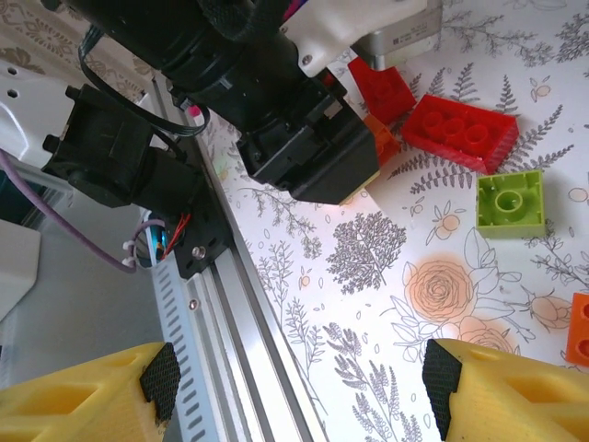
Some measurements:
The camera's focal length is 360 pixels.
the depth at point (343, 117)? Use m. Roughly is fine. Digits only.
0.20
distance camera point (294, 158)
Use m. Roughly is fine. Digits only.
0.19
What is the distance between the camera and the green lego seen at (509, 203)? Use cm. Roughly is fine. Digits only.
20
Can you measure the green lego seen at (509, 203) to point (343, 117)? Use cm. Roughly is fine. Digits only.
10
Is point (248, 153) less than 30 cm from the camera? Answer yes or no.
Yes.
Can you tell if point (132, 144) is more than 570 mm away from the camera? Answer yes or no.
No.
